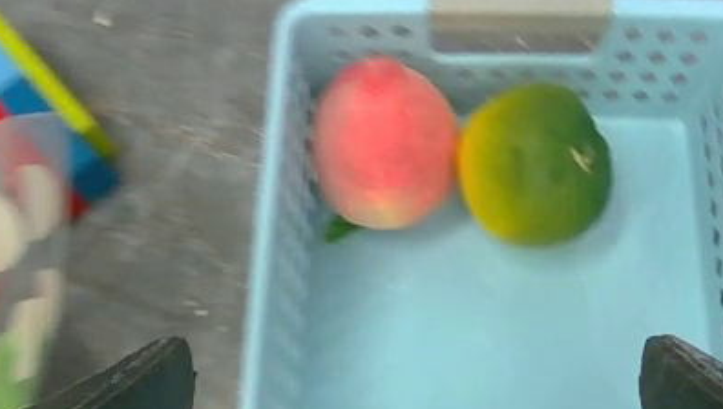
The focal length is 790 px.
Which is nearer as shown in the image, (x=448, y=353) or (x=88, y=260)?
(x=448, y=353)

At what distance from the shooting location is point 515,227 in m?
0.337

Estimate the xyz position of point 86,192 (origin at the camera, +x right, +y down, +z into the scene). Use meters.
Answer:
(-0.136, -0.005, 0.406)

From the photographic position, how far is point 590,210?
13.12 inches

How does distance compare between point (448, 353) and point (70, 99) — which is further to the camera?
point (70, 99)

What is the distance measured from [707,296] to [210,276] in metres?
0.240

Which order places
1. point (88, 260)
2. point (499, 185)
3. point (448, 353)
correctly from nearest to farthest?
point (499, 185)
point (448, 353)
point (88, 260)

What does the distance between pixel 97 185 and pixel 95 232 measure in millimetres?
24

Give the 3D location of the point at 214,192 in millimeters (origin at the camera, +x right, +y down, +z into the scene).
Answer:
(-74, -5, 412)

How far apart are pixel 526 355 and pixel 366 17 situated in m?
0.170

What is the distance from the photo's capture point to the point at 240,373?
1.225 feet

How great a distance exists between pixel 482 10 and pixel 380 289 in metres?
0.137

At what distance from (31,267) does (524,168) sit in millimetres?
195

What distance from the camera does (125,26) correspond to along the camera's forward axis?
45.7 centimetres

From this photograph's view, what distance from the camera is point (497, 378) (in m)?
0.359

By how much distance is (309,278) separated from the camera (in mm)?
384

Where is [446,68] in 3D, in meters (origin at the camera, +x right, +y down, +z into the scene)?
(0.041, -0.063, 0.375)

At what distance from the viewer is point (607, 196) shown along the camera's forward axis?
0.342 metres

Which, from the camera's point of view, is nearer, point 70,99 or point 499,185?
point 499,185

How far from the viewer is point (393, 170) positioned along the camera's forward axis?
1.126 feet

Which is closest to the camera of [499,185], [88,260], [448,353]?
[499,185]

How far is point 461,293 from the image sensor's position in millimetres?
377

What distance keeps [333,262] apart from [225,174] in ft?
0.250
